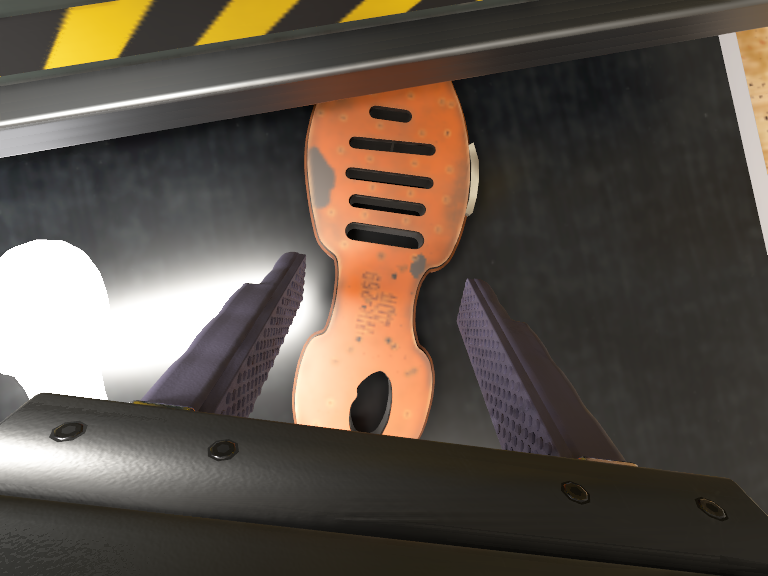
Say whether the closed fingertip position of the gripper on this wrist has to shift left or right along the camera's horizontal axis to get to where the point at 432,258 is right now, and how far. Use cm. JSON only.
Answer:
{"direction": "right", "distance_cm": 2.8}

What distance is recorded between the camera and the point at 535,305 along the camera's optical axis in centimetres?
26.8

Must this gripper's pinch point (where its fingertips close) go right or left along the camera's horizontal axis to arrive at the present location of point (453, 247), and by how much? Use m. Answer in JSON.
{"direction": "right", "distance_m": 0.040}

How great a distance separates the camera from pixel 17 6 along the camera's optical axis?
0.388 feet

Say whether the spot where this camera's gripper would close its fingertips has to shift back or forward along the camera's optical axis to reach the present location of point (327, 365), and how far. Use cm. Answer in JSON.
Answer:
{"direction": "forward", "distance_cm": 3.2}

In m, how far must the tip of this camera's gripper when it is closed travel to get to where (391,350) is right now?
0.05

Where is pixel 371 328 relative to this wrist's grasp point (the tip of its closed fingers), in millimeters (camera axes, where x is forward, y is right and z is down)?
(34, -7, 23)

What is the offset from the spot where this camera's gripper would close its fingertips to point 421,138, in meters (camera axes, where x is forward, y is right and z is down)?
(0.039, 0.022, -0.087)

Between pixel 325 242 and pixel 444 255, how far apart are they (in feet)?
0.23

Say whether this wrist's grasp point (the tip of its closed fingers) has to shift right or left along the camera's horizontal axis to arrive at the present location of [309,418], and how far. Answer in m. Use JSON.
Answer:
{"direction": "left", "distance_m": 0.041}

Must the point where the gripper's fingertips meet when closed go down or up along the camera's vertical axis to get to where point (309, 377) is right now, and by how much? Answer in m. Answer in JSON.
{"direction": "down", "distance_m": 0.050}

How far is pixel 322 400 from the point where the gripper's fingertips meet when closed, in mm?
78

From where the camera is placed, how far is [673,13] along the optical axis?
176mm

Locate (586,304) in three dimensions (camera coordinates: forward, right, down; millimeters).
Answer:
(270, 128, 10)

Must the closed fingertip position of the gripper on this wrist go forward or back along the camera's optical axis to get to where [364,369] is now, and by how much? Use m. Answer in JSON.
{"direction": "forward", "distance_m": 0.033}

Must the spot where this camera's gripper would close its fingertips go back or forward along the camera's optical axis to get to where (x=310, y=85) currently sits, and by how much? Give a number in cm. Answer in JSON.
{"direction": "back", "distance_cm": 3.7}

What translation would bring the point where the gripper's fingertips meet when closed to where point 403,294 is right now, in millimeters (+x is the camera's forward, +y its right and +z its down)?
(36, 11, 3)

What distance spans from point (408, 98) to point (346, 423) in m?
0.19

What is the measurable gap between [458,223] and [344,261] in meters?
0.07

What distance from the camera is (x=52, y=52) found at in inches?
5.42
